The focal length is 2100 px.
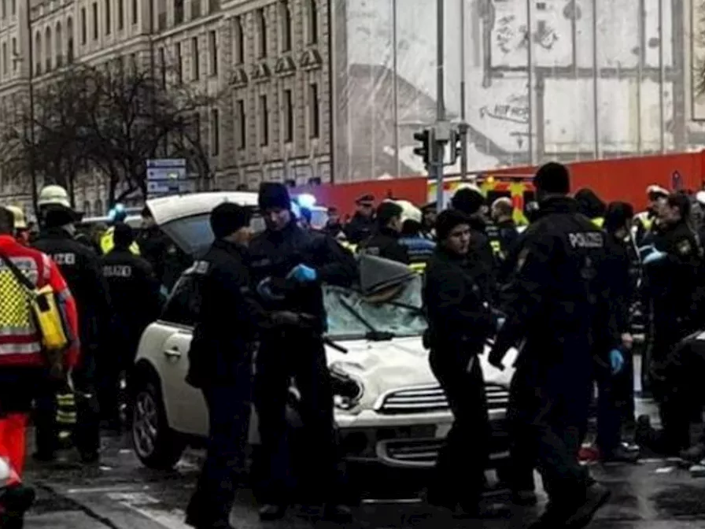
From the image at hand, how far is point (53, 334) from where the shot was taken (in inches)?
443

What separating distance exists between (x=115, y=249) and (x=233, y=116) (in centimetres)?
5831

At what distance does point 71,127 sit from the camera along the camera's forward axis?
7269cm

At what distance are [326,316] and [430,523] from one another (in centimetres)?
156

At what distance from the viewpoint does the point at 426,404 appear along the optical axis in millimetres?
12366

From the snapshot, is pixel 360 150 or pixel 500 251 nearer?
pixel 500 251

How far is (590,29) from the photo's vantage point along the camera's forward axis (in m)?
66.4

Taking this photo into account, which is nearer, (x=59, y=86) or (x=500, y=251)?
(x=500, y=251)

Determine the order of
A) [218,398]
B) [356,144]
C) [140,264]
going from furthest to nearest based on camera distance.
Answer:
[356,144]
[140,264]
[218,398]

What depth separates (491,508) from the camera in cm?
1211

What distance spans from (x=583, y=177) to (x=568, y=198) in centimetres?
2835

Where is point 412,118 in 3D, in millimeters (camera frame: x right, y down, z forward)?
(1860, -4512, 64906)

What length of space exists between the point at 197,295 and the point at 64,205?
412cm

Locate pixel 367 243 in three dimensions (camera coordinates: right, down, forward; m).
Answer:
(0.13, -0.18, 17.66)

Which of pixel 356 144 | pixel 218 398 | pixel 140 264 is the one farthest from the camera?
pixel 356 144

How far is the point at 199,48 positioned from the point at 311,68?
37.9ft

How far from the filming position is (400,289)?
45.2 feet

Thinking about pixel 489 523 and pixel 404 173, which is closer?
pixel 489 523

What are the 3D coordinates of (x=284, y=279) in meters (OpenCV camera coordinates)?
(-0.38, 0.08, 11.68)

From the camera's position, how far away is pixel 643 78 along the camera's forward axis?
6713 centimetres

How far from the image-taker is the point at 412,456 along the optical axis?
12295mm

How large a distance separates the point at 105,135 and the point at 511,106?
14.7 metres

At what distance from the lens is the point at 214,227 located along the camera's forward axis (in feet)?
36.3
